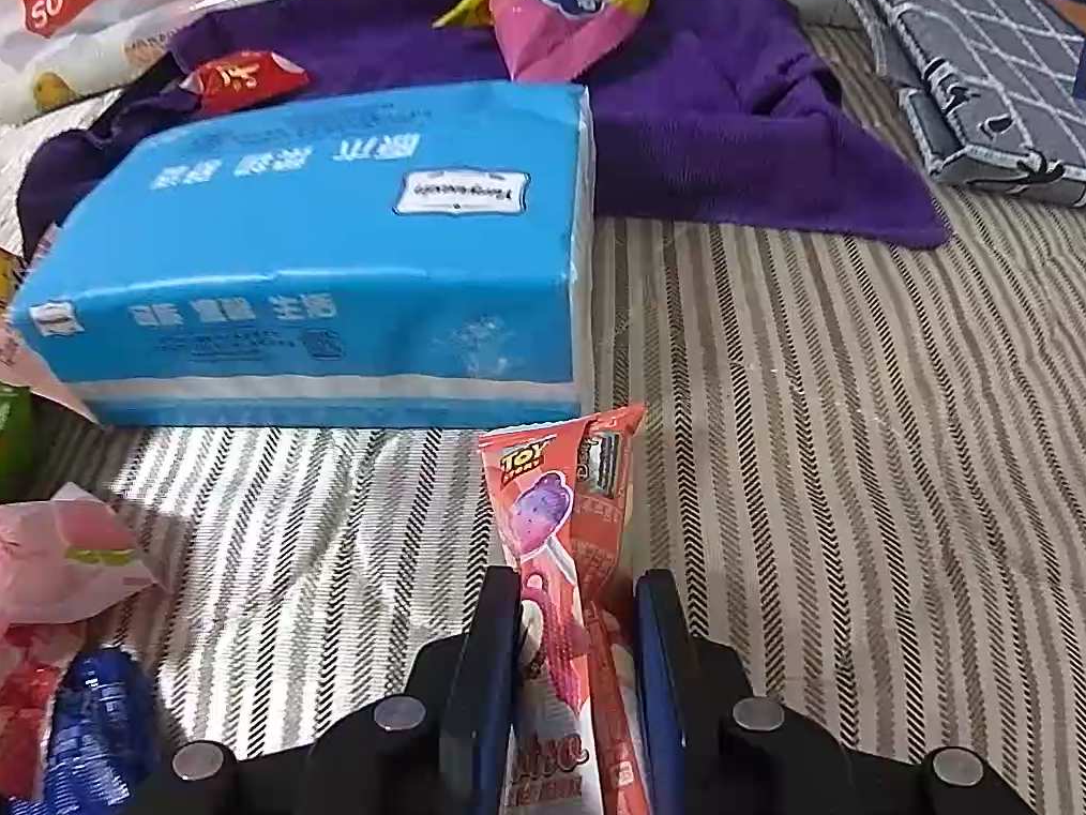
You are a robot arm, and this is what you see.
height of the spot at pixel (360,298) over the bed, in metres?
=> Its height is 0.050 meters.
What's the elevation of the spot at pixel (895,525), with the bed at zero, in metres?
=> Its height is 0.000 meters.
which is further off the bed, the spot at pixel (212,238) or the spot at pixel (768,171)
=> It's the spot at pixel (212,238).
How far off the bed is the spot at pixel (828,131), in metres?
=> It's 0.036 meters up.
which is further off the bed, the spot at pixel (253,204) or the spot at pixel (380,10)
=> It's the spot at pixel (253,204).
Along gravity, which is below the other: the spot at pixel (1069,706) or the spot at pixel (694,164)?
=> The spot at pixel (1069,706) is lower.
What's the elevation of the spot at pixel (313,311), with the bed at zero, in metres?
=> Its height is 0.047 meters.
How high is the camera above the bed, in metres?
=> It's 0.138 meters up.
